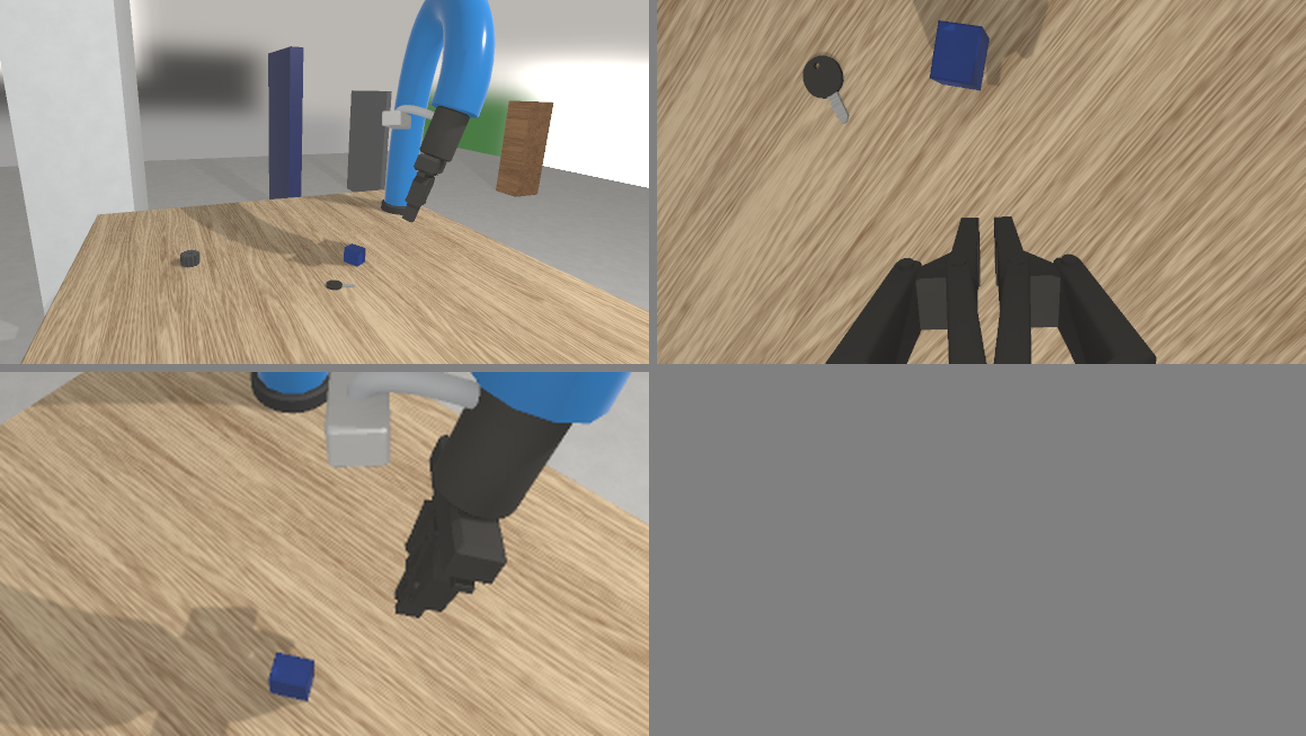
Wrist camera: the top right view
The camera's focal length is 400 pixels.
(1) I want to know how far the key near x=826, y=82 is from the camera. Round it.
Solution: Approximately 25 centimeters
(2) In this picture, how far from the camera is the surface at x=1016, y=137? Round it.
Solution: Approximately 23 centimeters
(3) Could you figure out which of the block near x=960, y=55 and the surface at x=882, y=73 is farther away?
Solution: The surface at x=882, y=73
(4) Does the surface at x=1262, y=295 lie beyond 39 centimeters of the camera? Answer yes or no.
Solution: No
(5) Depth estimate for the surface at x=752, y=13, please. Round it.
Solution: Approximately 25 centimeters
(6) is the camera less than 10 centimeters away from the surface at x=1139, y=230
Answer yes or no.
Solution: No
